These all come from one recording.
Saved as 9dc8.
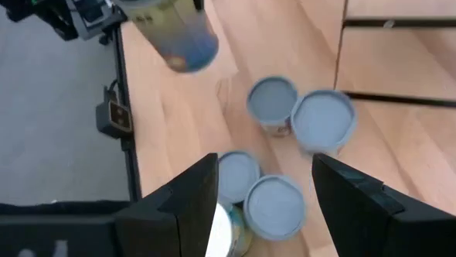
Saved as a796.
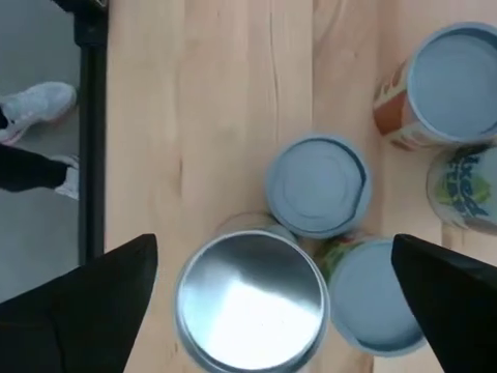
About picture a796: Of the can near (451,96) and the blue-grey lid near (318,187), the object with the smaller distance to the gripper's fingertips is the blue-grey lid.
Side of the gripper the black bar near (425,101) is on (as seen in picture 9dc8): right
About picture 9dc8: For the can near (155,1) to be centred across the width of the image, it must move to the right.
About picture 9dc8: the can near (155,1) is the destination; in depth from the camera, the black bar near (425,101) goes closer
